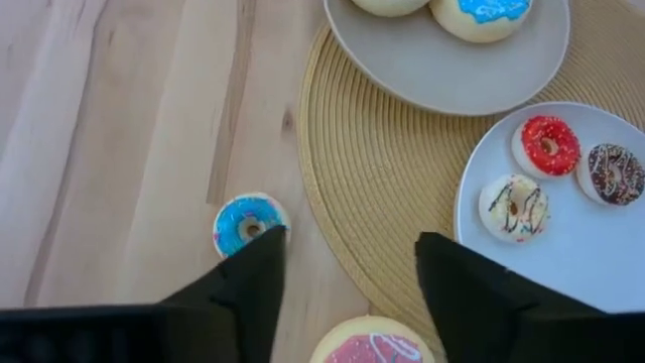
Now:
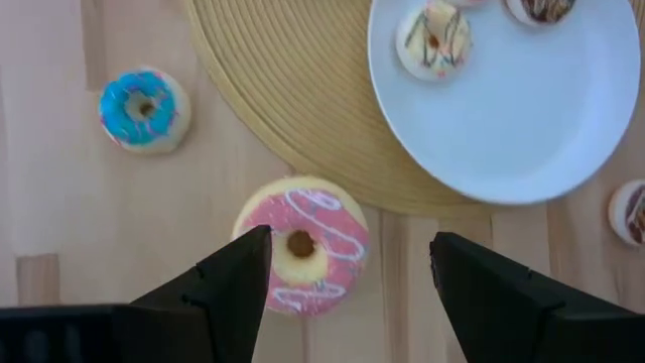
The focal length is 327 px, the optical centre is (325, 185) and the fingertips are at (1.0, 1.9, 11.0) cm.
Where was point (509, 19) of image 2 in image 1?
[581, 196]
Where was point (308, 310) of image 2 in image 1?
out of view
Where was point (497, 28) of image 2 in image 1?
[570, 203]
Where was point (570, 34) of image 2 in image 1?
[638, 216]
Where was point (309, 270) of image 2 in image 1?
out of view
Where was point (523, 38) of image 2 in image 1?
[596, 215]
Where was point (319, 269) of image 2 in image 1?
out of view
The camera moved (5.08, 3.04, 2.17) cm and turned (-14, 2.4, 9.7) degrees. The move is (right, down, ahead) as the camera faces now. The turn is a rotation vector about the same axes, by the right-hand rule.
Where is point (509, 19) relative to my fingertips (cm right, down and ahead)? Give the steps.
In image 1: (581, 196)
Lens distortion: small
Without the rotation = (581, 196) rotated by (14, -2.4, -9.7) degrees = (560, 73)
Parallax in y = 73 - 19 = 54 px
Pixels from centre = 73 - 185 = -112 px
Depth = (focal length * move down - pixels from centre * move ahead) / parallax = (327 * 3.04 - (-112) * 2.17) / 54 = (994.08 - (-243.04)) / 54 = 1237.12 / 54 = 22.9 cm
Right of the camera: about 13.0 cm
Down from the camera: about -11.7 cm
Offset = (right, down, depth) - fingertips = (13.0, -11.7, 22.9) - (1.0, 1.9, 11.0) = (12.0, -13.6, 11.9) cm
Would the fingertips close on that exact spot? no
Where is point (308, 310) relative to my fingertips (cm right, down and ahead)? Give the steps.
In image 1: out of view, so can't triangulate
Depth by eye: about 18.4 cm
Right of the camera = (x - centre x) * depth / focal length = (308 - 325) * 18.4 / 327 = -1.0 cm
Down from the camera = (y - centre y) * depth / focal length = (310 - 185) * 18.4 / 327 = 7.0 cm
Offset = (right, down, depth) - fingertips = (-1.0, 7.0, 18.4) - (1.0, 1.9, 11.0) = (-2.0, 5.1, 7.4) cm
Would the fingertips close on that exact spot? no
